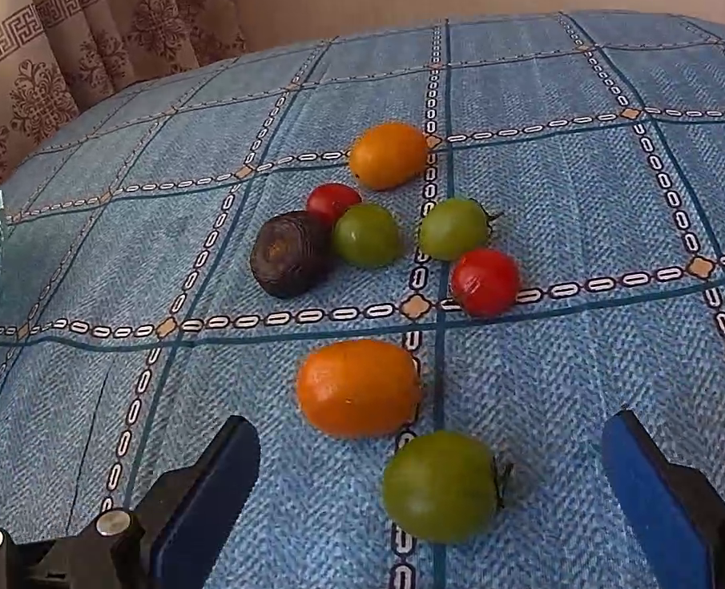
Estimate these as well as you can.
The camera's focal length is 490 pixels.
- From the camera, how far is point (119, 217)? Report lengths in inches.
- 12.5 inches
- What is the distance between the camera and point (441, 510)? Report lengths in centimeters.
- 12.5 centimeters
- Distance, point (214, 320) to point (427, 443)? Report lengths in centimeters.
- 13.3 centimeters
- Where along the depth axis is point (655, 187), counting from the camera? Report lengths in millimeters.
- 216 millimeters
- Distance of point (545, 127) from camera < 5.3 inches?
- no
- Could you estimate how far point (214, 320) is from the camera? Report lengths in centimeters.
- 22.9 centimeters
